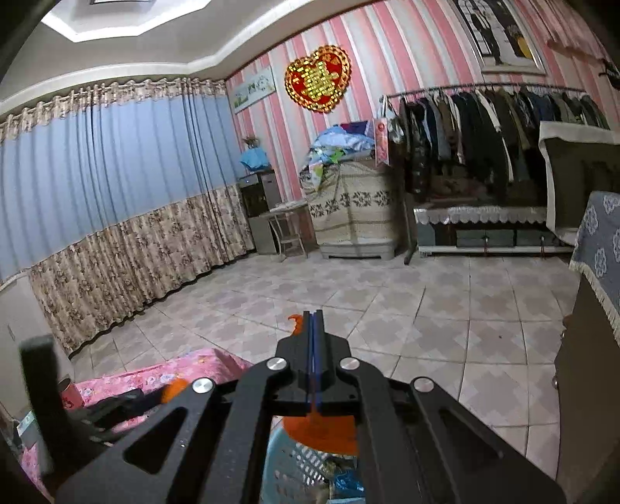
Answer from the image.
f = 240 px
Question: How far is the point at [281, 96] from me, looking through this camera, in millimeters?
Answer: 2351 mm.

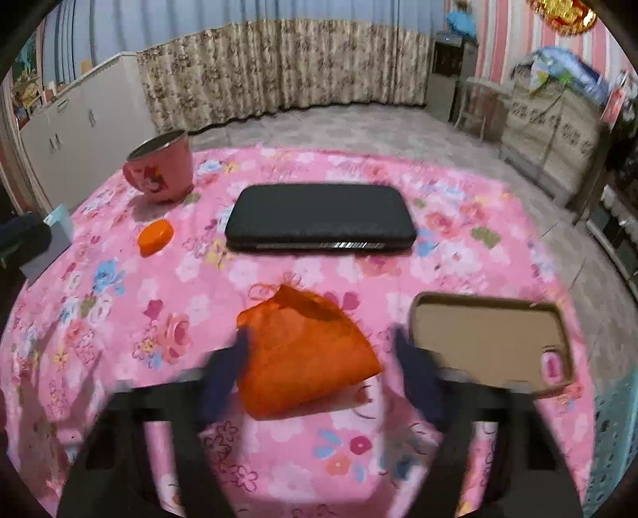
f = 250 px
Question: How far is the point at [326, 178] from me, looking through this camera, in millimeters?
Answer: 244 mm.

